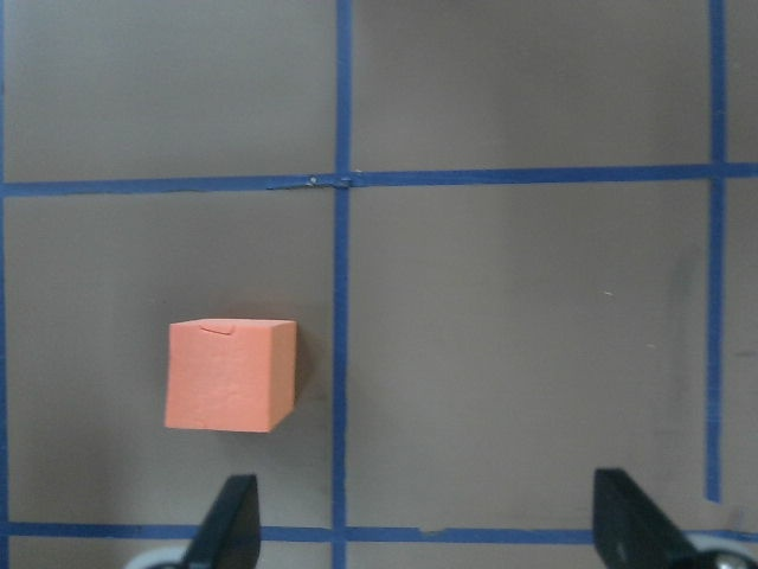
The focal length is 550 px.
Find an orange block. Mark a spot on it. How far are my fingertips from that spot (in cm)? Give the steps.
Where the fingertips would meet: pixel (422, 484), depth ≈ 16.0 cm
Orange block: pixel (230, 364), depth ≈ 31.2 cm
Forward = object depth − fingertip depth = 31.2 − 16.0 = 15.2 cm
Right of the fingertips ≈ -9.7 cm
Down from the fingertips ≈ -1.4 cm
Distance = √(forward² + right² + down²) = √(15.2² + (-9.7)² + (-1.4)²) = 18.1 cm
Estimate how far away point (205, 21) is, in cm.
36.9
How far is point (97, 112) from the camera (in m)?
0.374
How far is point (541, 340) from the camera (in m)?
0.359
